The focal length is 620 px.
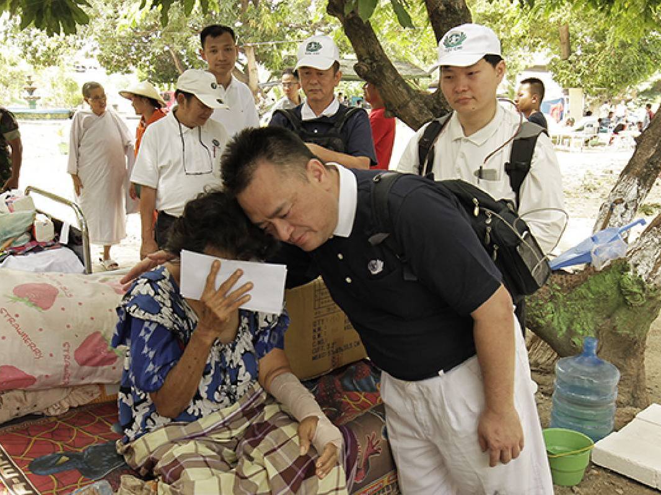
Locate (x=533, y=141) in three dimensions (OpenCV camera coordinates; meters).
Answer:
(0.82, -0.43, 2.51)

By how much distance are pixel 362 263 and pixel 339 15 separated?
258 cm

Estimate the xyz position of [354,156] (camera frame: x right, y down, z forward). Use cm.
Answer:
(12, -47, 322)

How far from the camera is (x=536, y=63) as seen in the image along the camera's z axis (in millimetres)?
29522

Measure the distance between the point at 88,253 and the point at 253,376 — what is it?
180 cm

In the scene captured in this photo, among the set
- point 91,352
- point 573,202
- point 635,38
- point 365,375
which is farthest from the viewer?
point 573,202

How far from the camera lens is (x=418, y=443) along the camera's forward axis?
7.04 ft

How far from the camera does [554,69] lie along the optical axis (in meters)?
21.4

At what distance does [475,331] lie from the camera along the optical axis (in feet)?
5.72

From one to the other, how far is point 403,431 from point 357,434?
1.03 ft

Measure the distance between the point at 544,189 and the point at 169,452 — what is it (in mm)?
1725

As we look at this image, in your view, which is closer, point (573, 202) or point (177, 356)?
point (177, 356)

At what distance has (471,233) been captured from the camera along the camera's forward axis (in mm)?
1650

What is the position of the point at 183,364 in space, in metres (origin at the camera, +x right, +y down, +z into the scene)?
(-0.47, 0.37, 1.95)

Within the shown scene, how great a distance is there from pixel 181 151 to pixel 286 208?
7.00ft

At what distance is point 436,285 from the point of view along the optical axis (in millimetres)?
1678

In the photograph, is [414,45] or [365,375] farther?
[414,45]

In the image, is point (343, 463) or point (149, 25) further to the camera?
point (149, 25)

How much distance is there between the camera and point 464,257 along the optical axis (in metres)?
1.61

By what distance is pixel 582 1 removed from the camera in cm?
474

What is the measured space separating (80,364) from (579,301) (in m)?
2.98

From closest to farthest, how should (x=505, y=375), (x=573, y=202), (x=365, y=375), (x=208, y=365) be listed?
(x=505, y=375)
(x=208, y=365)
(x=365, y=375)
(x=573, y=202)

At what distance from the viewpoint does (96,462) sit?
223 cm
